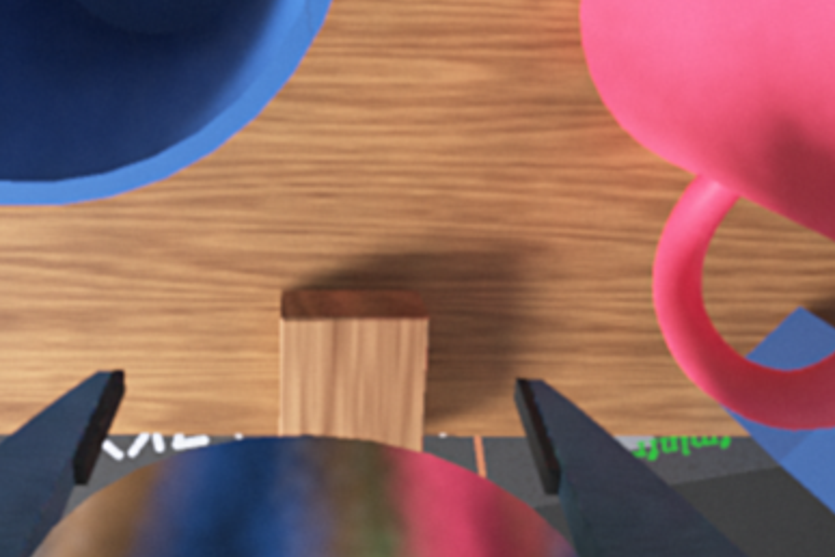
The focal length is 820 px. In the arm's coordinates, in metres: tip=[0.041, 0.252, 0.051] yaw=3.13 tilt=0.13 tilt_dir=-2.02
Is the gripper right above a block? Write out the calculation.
Block: at (354, 363)
Spot straight below the gripper: (312, 284)
Gap right in the picture ≈ 0.010 m
Gap up in the picture ≈ -0.013 m
Picture right, in the arm's axes = (cos(yaw), sin(yaw)) = (cos(3.13), sin(3.13)) = (-1.000, 0.012)
Picture up, in the arm's axes = (-sin(yaw), cos(yaw)) = (-0.012, -1.000)
Move = gap right · picture right + gap up · picture up = 0.010 · (-1.000, 0.012) + (-0.013) · (-0.012, -1.000) = (-0.010, 0.013) m
New position = tip + move = (0.041, 0.252) + (-0.010, 0.013) = (0.031, 0.265) m
Length of the move = √((-0.010)² + 0.013²) = 0.016 m
Lined up (within 0.02 m)? 0.016 < 0.02, so yes
